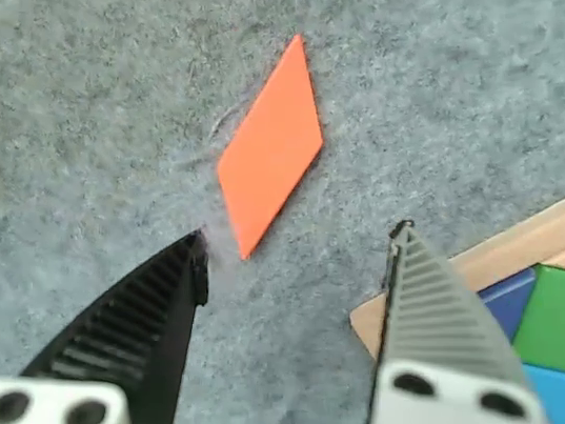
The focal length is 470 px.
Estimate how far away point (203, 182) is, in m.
0.17
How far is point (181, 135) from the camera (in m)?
0.16
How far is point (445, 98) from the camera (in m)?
0.15
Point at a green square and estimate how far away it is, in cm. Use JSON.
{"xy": [542, 343], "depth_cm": 15.6}
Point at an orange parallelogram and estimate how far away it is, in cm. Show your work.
Position in the image: (278, 140)
Edges: (239, 127), (307, 168)
Span in the image = √((307 - 239)² + (168 - 127)²) = 79 px
Actual span ≈ 2.6 cm
Distance from the camera = focal length × actual span / span in the image = 470 × 2.6 / 79 = 15.5 cm
